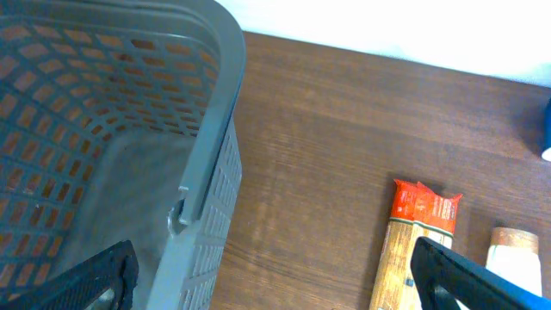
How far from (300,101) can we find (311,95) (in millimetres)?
24

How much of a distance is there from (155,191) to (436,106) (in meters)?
0.490

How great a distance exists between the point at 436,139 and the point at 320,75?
0.229m

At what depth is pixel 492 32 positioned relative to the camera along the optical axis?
426 mm

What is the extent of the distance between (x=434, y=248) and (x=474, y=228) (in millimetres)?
421

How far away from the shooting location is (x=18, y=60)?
0.287 metres

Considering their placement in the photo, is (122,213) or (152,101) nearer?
(152,101)

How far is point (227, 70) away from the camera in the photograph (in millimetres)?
193

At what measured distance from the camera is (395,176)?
1.471 feet

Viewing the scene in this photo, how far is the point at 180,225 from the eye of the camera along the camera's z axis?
164mm

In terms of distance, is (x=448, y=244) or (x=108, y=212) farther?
(x=108, y=212)

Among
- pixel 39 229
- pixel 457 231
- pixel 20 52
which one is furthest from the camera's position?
pixel 457 231

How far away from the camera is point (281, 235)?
1.402ft

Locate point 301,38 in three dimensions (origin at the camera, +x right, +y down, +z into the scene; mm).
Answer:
(50, -233, 554)

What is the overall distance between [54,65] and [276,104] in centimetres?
31.9

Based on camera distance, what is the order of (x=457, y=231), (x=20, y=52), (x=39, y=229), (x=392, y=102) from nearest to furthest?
(x=20, y=52)
(x=39, y=229)
(x=457, y=231)
(x=392, y=102)

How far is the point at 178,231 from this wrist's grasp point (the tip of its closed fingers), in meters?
0.089

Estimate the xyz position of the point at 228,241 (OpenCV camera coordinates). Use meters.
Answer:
(-0.074, 0.132, 0.429)

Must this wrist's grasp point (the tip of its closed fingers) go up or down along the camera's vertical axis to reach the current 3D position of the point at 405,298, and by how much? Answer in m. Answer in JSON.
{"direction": "down", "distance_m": 0.151}

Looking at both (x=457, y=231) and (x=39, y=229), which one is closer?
(x=39, y=229)

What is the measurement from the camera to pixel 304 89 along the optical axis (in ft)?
1.689

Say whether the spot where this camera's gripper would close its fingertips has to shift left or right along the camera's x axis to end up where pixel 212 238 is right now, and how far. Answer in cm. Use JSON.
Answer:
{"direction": "left", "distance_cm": 6.8}

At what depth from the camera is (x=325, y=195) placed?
0.444 metres

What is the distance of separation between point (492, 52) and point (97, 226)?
0.688m

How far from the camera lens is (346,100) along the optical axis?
50.2 centimetres

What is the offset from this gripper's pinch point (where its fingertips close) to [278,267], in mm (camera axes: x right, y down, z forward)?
(4, 131, 316)

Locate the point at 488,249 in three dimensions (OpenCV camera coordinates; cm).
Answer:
(30.9, 13.6, 40.3)
